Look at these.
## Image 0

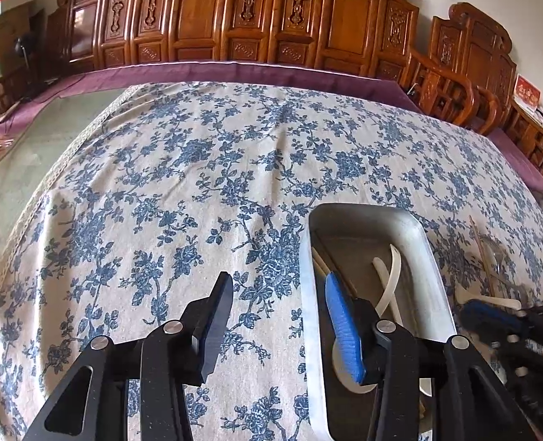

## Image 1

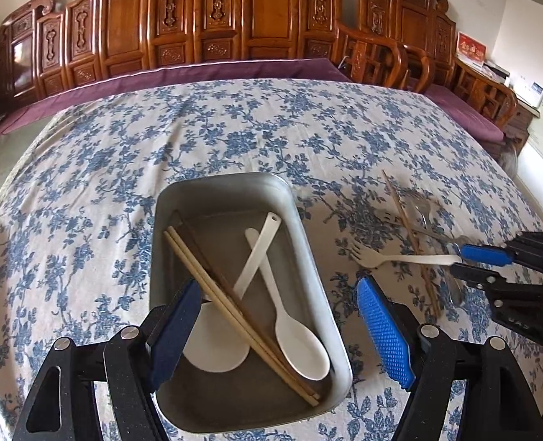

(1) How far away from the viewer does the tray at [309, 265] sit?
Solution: around 19.1 cm
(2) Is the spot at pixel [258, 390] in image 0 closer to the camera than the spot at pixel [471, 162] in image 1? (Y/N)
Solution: Y
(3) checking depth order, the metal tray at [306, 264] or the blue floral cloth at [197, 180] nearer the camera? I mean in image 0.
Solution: the metal tray
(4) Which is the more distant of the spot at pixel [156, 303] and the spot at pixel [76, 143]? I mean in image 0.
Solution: the spot at pixel [76, 143]
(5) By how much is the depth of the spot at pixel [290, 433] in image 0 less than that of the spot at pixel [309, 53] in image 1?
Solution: 89.2 cm
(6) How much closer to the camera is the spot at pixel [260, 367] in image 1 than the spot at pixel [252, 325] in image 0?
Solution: 2.9 cm
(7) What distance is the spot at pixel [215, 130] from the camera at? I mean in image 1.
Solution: around 38.9 cm
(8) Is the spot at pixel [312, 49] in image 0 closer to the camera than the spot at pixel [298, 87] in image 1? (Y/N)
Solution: N
